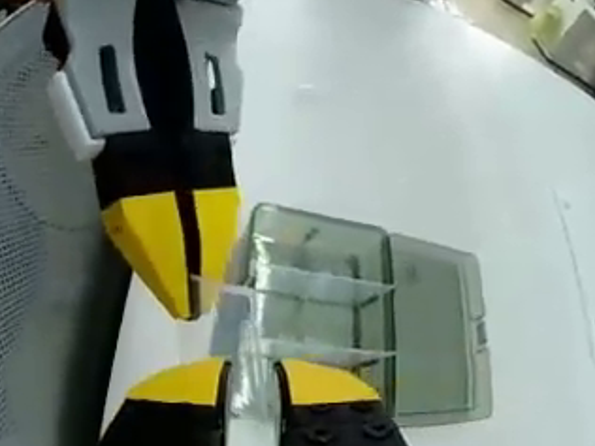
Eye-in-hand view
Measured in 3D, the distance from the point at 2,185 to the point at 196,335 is 18.6 centimeters.
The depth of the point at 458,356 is 33.8 centimeters.
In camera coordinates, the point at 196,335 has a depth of 13.8 centimeters.
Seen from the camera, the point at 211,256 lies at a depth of 13.9 centimeters.
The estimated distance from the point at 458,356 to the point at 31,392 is 35.2 centimeters.
